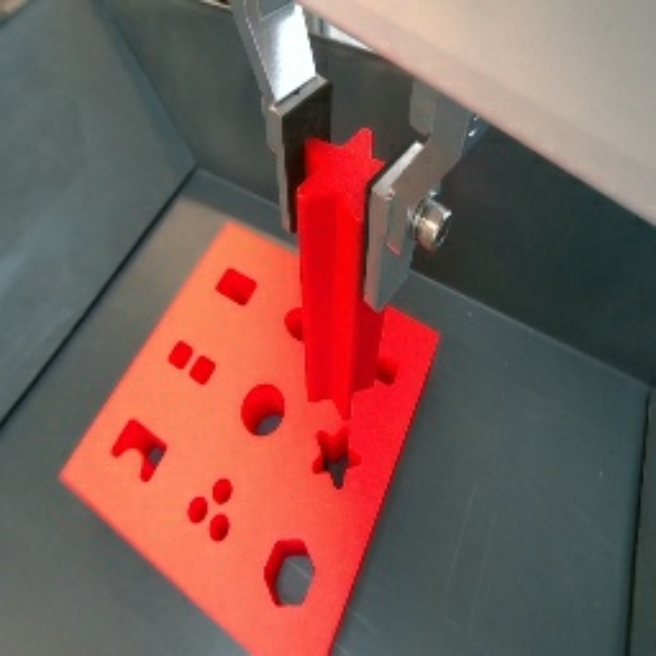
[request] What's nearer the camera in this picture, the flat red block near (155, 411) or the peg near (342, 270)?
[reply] the peg
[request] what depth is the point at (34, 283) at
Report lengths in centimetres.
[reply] 40.0 centimetres
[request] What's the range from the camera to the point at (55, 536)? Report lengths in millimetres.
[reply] 339 millimetres
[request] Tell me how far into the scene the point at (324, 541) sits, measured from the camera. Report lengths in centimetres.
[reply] 28.2 centimetres
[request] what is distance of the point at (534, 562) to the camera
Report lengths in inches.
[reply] 12.3 inches
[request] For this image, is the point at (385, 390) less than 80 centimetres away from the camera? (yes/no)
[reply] yes
